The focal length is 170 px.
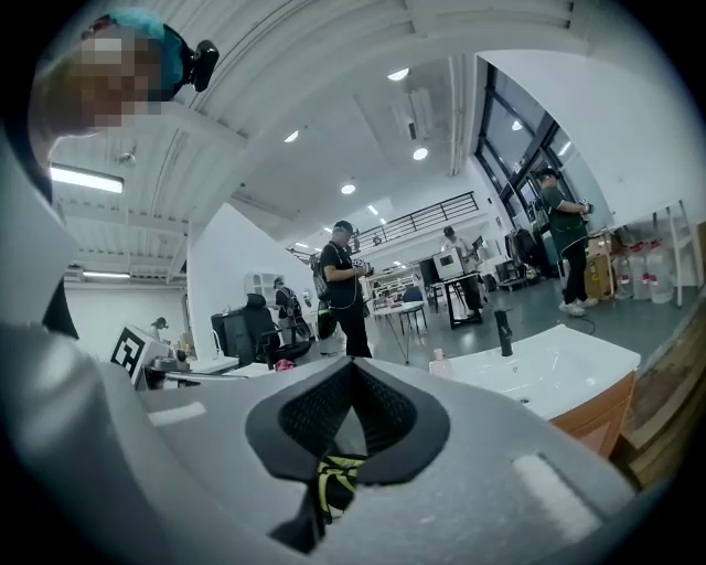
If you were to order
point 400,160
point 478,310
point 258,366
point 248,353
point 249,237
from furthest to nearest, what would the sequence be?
1. point 400,160
2. point 249,237
3. point 478,310
4. point 248,353
5. point 258,366

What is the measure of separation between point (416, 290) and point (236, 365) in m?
2.951

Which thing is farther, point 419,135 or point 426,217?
point 426,217

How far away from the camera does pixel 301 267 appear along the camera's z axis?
515.8 centimetres

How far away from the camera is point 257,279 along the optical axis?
10.800ft

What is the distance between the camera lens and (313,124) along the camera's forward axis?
139.72 inches

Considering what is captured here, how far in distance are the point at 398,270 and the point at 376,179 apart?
388.4 centimetres

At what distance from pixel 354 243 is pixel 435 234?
11.180 ft

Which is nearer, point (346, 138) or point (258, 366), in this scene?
point (258, 366)

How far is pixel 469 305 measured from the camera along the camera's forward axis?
8.651 feet

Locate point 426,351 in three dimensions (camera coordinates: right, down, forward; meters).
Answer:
(0.864, 0.895, 1.798)

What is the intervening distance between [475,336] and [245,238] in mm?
4563

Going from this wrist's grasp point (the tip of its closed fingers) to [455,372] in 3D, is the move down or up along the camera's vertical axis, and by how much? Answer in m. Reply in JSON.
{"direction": "down", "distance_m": 0.285}

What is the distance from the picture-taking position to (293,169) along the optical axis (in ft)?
16.295

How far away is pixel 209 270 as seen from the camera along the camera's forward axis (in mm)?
2271

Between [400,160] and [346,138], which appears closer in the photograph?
[346,138]

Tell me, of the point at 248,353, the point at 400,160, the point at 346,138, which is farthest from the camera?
the point at 400,160

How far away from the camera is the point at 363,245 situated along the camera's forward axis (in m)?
7.186

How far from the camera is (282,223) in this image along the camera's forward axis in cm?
778.8

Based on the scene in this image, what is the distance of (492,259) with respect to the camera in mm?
4543

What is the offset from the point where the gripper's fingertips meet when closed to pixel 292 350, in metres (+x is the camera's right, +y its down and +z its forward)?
(-0.658, 0.750, 1.555)

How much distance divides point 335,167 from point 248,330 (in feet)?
19.086

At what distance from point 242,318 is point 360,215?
674.7cm

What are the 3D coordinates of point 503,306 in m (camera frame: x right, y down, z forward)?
(2.675, 0.531, 2.364)

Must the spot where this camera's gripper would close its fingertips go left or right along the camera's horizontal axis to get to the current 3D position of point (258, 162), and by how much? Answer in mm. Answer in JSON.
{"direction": "left", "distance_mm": 947}

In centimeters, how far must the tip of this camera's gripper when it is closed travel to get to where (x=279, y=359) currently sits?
181.2

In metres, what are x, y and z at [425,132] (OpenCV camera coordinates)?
(2.107, -4.257, 3.790)
